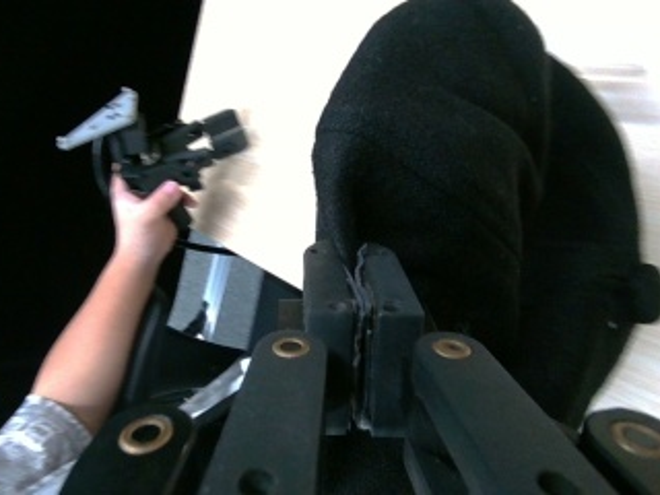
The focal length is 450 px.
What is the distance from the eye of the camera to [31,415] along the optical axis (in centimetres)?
43.4

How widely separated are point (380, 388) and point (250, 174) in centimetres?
44.8

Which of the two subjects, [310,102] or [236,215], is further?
[236,215]

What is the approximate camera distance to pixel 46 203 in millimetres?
1151

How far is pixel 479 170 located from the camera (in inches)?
4.88

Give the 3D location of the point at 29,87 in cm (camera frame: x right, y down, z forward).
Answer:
(-72.1, -38.5, 103.1)

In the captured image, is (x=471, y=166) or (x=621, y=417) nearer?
(x=621, y=417)

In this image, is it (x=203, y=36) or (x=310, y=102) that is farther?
(x=203, y=36)

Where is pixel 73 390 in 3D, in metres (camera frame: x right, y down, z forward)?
(-0.275, 0.154, 0.462)

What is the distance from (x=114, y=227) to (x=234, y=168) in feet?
3.09

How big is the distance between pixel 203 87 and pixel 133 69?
0.74 metres

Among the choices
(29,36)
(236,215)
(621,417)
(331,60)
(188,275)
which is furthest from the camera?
(188,275)

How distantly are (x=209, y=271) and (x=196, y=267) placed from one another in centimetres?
4.8

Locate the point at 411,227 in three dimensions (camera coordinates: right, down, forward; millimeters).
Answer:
(23, -5, 127)

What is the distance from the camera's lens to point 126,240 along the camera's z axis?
462mm

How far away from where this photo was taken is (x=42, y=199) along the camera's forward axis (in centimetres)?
114.0

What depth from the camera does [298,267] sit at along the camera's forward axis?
0.45 m

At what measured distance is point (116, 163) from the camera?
44.1cm

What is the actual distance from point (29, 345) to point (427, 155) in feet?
4.96

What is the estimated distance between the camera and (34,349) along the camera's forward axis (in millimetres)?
1294

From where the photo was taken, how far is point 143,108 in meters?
1.23

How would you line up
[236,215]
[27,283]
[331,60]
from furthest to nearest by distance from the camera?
1. [27,283]
2. [236,215]
3. [331,60]

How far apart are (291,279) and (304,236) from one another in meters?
0.05
